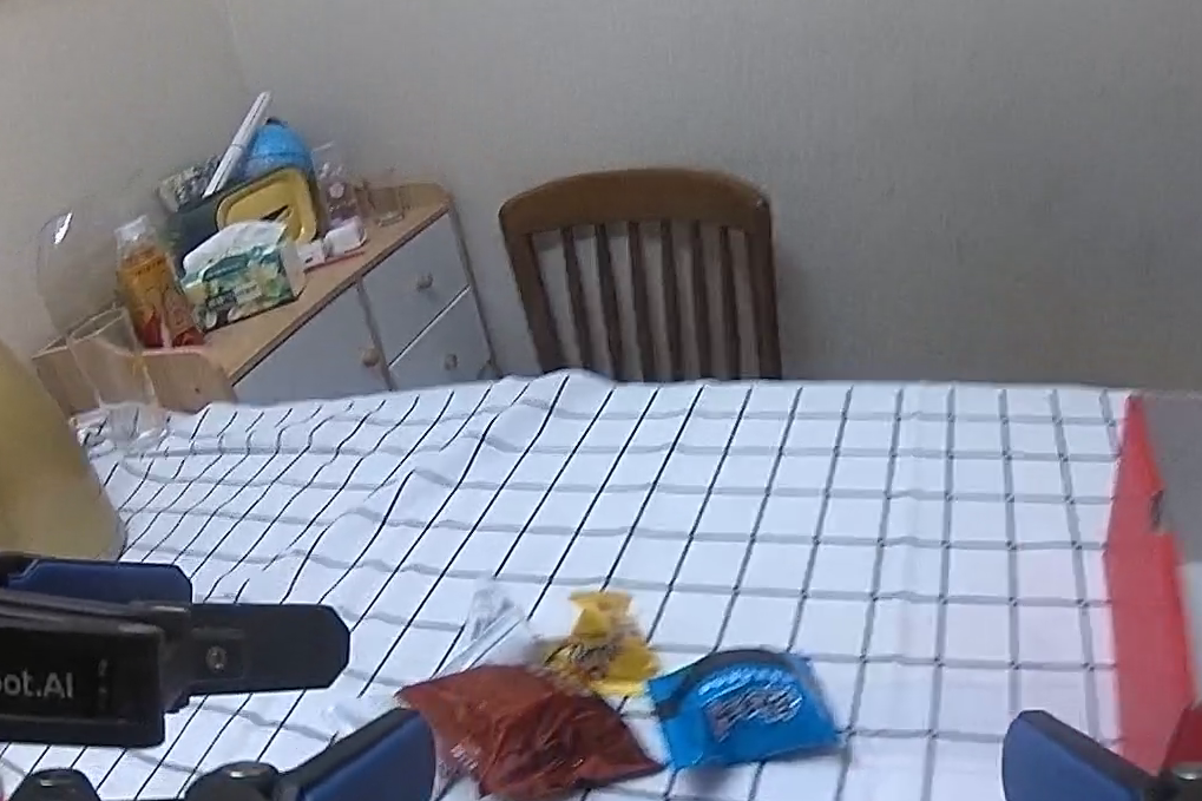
- Do you think the blue packet at <750, 702> is narrow enough for the gripper fingers if they open to 7 cm?
1: Yes
2: No
- 1
- Which way, left or right, should the red snack bag at <507, 729> be dragged across the image to reach the blue packet at <750, 702>?
1: left
2: right
- 2
